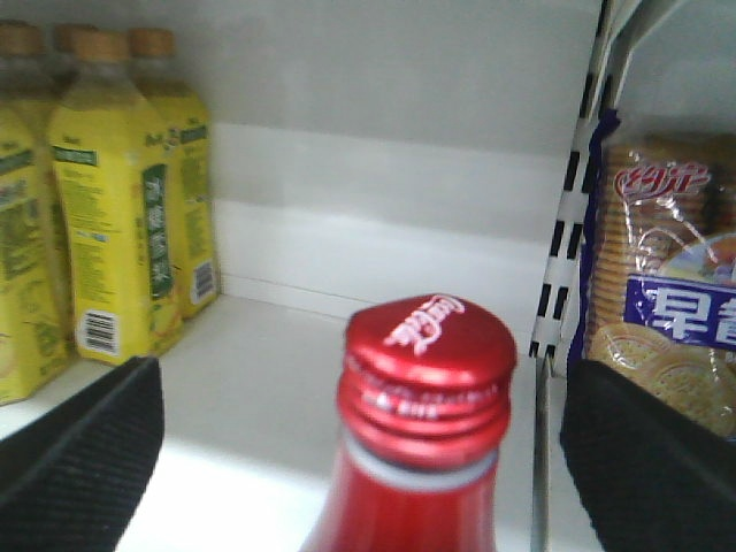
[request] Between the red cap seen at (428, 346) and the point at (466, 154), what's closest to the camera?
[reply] The red cap seen at (428, 346), it seems.
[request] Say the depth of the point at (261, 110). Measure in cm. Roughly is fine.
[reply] 43 centimeters.
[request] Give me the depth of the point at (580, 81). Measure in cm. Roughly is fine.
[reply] It's roughly 36 centimeters from the lens.
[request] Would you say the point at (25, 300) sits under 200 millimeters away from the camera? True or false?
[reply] False
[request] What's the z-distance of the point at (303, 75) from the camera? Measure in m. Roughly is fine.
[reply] Around 0.41 meters.
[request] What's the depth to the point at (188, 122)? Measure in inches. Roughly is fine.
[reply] Its depth is about 16 inches.
